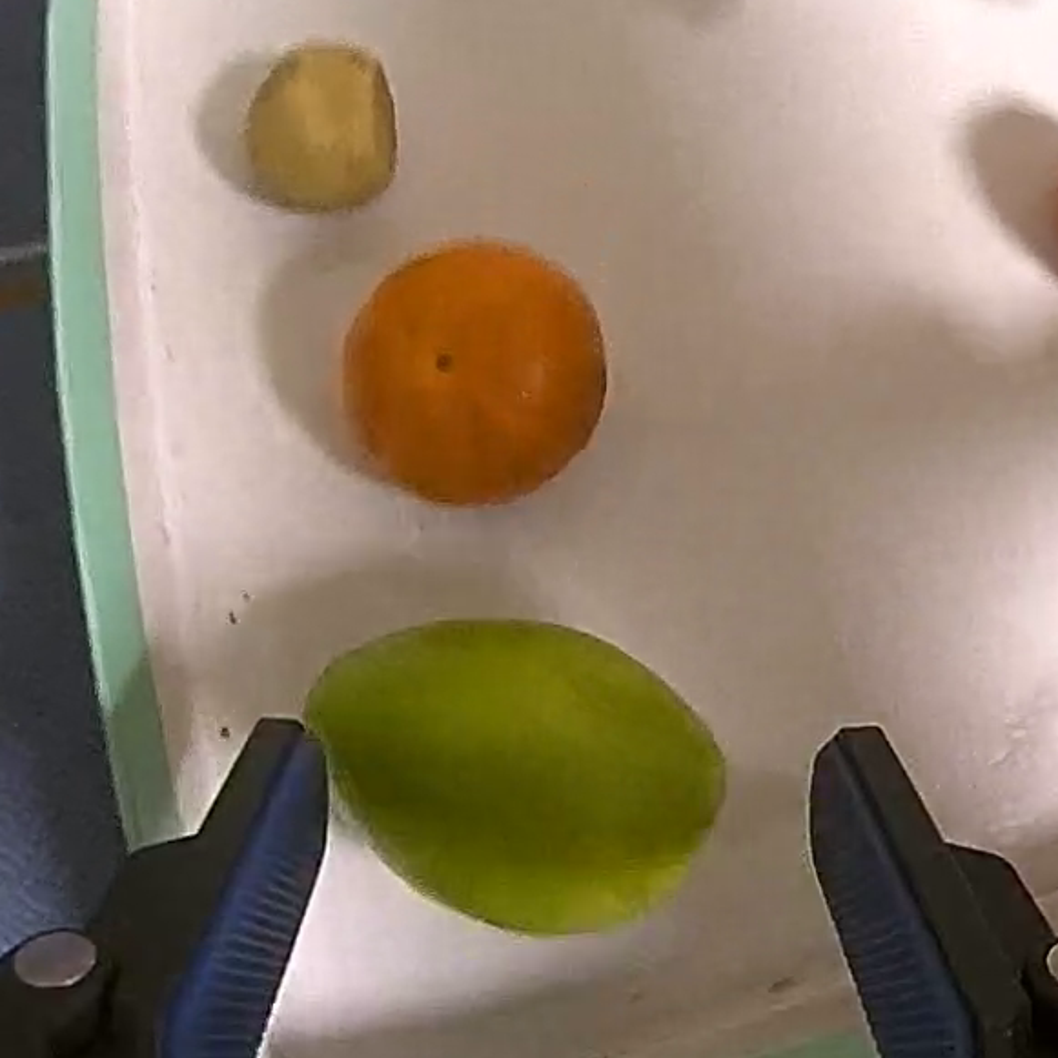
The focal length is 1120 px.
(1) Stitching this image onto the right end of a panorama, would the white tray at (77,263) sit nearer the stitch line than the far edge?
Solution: yes
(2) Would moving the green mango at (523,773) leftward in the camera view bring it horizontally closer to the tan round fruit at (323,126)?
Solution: yes
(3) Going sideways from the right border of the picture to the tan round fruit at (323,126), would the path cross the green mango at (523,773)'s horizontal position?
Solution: yes
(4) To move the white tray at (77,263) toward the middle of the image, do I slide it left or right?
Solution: right
